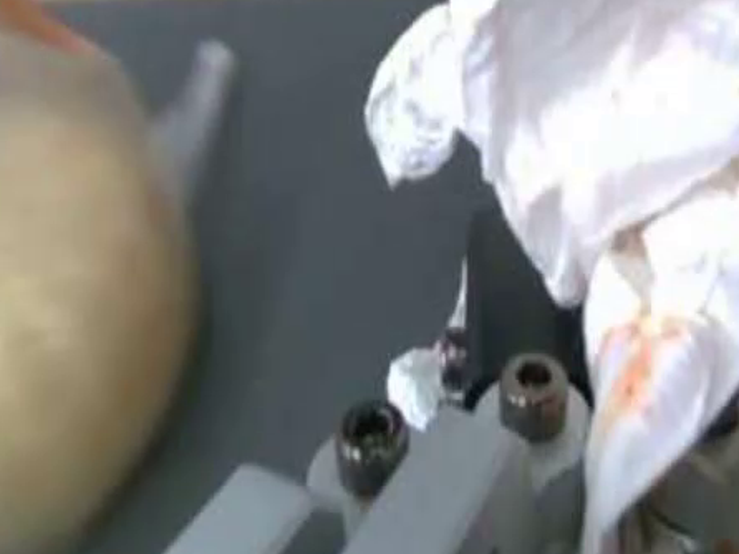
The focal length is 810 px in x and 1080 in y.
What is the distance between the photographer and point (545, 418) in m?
0.098

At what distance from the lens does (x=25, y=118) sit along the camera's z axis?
6.13 inches

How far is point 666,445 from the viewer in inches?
3.51

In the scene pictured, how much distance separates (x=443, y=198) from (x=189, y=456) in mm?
72

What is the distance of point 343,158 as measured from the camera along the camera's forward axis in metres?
0.218

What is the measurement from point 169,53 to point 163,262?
0.107 metres

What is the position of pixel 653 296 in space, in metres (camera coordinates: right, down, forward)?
(0.036, 0.002, 0.099)

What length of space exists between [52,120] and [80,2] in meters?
0.149

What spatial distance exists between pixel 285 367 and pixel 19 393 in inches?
2.10

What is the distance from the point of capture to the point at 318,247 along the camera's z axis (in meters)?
0.202

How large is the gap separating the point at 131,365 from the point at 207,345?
3.1 centimetres

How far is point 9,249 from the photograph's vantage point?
0.501 feet

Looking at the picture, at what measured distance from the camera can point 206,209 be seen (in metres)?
0.219

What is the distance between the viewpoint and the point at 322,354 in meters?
0.184

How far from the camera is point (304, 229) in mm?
206

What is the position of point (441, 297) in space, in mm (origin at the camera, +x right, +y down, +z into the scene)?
(17, 3, 183)

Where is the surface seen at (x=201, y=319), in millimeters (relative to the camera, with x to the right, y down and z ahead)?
(-38, 7, 199)
